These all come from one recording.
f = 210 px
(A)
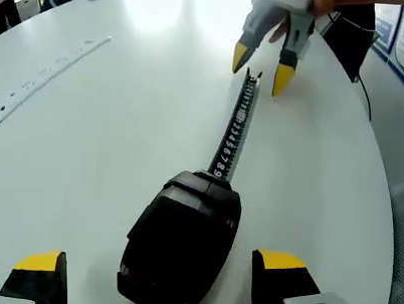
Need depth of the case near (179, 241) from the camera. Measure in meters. Roughly 0.081 m
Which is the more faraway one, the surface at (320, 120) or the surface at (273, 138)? The surface at (320, 120)
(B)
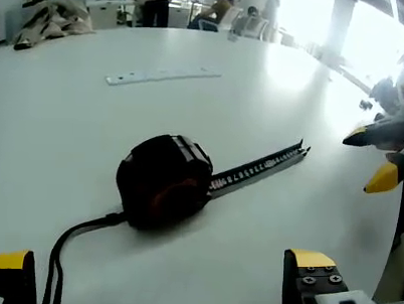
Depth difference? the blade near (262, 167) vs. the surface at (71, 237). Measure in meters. Roughly 0.128 m
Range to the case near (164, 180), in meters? Roughly 0.159 m
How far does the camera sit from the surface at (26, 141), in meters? Roughly 0.231 m
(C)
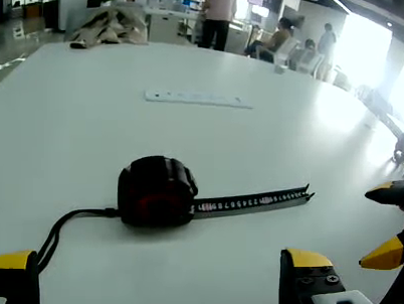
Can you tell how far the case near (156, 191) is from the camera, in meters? Roughly 0.200 m
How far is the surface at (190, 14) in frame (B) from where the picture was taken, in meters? Roughly 3.048 m
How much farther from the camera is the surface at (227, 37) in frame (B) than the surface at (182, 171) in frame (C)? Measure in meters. 0.826 m
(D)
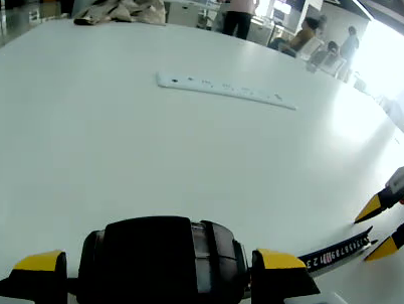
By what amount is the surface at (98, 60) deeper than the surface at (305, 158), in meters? Roughly 0.060 m
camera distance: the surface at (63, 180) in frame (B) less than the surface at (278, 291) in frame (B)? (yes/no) No
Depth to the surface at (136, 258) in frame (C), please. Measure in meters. Roughly 0.209 m
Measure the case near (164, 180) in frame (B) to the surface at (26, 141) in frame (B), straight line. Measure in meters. Roughly 0.236 m
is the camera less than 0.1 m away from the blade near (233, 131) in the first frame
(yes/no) No
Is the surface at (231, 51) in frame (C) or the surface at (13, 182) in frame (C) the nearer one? The surface at (13, 182) in frame (C)
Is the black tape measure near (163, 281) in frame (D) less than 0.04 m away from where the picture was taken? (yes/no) No
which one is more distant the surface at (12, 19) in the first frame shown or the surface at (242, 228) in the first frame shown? The surface at (12, 19) in the first frame shown
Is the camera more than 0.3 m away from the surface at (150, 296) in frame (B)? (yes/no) No
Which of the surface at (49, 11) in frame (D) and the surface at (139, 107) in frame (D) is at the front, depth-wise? The surface at (139, 107) in frame (D)
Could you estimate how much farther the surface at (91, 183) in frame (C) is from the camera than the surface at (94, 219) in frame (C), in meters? Roughly 0.037 m
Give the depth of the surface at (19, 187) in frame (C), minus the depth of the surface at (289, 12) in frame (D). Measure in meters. -2.702 m
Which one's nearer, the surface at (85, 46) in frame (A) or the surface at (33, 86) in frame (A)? The surface at (33, 86) in frame (A)
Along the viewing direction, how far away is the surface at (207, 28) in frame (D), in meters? Roughly 2.922 m
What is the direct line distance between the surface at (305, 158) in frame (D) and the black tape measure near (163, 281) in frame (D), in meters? Roughly 0.295 m
